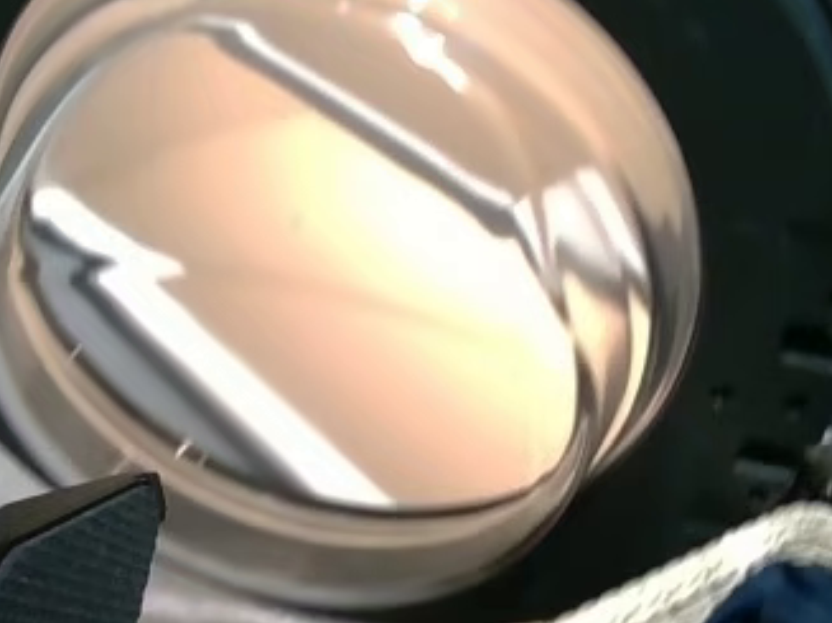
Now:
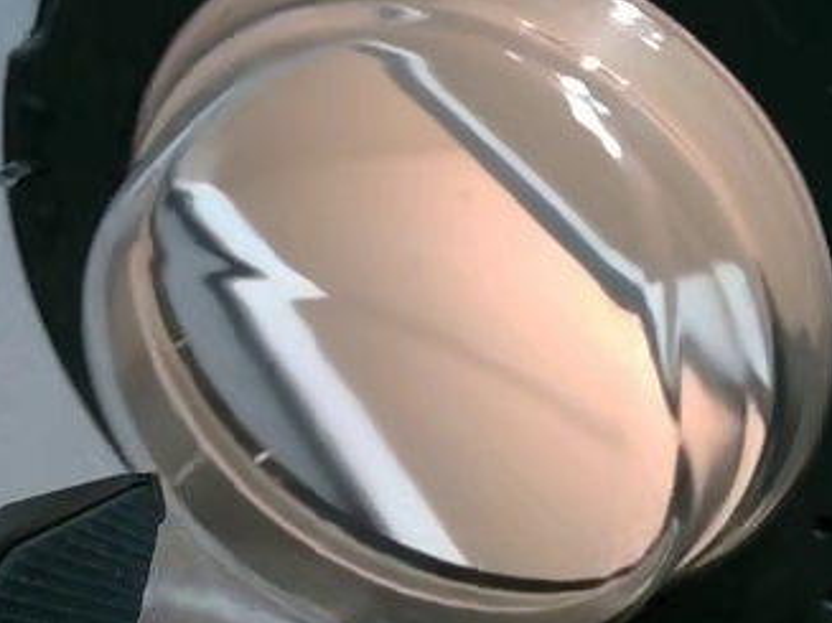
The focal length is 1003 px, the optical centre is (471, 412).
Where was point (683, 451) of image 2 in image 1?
[579, 353]
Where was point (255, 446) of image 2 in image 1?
[173, 437]
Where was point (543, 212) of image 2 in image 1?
[402, 152]
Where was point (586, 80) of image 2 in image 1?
[416, 19]
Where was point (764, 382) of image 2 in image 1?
[640, 273]
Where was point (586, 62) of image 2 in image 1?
[412, 1]
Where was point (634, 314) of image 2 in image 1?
[508, 234]
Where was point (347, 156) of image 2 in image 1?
[202, 134]
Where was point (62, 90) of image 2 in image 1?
out of view
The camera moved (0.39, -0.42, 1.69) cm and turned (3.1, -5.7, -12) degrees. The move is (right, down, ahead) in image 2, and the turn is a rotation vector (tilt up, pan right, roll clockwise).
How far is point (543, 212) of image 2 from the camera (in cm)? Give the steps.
In image 1: (402, 152)
Lens distortion: small
With the camera's turn undone = (402, 152) rotated by (-3.1, 5.7, 12) degrees = (551, 210)
Shift in x = 551 - 543 = 8 px, too small to triangulate
Depth ≈ 31.4 cm
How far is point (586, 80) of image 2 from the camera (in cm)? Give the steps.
In image 1: (416, 19)
Lens distortion: small
With the camera's turn undone = (416, 19) rotated by (-3.1, 5.7, 12) degrees = (591, 86)
Shift in y = 86 - 80 = 6 px, too small to triangulate
Depth ≈ 30.1 cm
